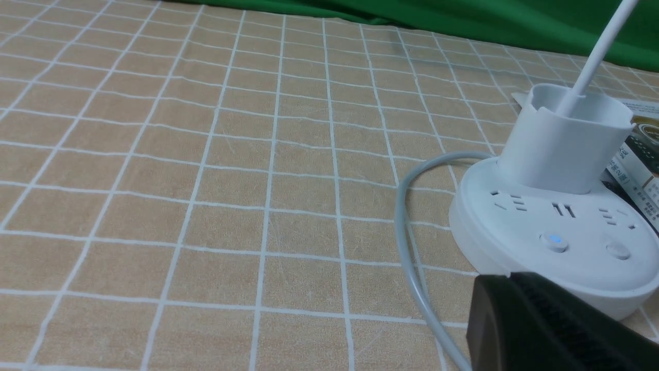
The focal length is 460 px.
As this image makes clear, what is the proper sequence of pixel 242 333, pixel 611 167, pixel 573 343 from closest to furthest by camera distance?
pixel 573 343 → pixel 242 333 → pixel 611 167

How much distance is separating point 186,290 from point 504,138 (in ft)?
1.071

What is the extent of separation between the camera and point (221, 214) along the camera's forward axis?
31.3cm

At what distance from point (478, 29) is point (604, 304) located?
18.00 inches

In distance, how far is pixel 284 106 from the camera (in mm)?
433

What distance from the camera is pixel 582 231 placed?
0.989 ft

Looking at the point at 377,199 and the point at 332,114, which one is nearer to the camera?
the point at 377,199

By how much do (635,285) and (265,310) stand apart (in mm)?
216

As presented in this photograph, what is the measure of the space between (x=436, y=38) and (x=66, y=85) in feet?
1.463

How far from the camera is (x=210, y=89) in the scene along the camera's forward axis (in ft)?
1.440

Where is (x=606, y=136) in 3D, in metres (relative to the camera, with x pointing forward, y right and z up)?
(0.307, 0.181, 0.036)

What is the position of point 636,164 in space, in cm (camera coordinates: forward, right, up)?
(37.5, 24.5, 2.2)

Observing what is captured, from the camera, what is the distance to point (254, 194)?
0.333m

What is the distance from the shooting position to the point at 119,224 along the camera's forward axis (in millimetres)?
293

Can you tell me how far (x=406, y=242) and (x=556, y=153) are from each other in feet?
0.387

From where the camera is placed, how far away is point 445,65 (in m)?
0.560

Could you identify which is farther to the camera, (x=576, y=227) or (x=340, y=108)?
(x=340, y=108)

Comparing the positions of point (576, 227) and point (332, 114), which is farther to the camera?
point (332, 114)

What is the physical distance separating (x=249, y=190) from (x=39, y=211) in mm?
131

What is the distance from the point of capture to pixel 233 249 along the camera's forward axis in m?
0.290

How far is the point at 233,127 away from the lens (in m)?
0.396

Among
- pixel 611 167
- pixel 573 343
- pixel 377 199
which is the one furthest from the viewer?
pixel 611 167

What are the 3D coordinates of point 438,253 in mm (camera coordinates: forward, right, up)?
(313, 72, -42)
